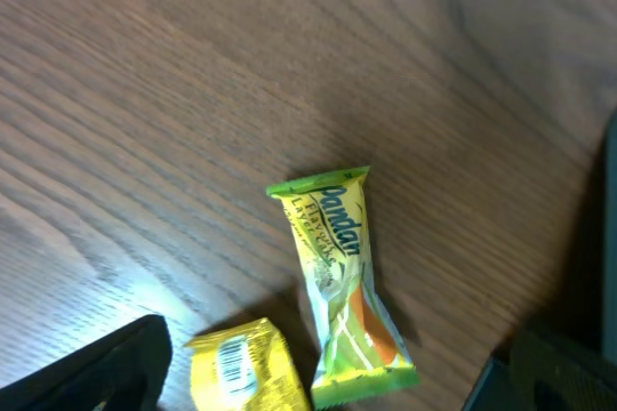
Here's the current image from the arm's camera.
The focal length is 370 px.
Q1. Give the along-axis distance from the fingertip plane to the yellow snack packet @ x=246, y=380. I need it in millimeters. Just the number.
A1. 50

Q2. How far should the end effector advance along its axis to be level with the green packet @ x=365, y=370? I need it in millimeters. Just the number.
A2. 61

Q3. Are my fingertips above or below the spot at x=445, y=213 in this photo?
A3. below

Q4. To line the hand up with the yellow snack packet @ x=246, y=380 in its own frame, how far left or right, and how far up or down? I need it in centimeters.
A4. left by 4.3, down by 8.0

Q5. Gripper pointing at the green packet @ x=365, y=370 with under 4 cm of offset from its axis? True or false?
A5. false

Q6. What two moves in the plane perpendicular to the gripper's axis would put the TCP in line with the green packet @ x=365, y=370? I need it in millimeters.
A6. right by 14, down by 85

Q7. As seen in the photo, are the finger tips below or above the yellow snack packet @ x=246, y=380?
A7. above

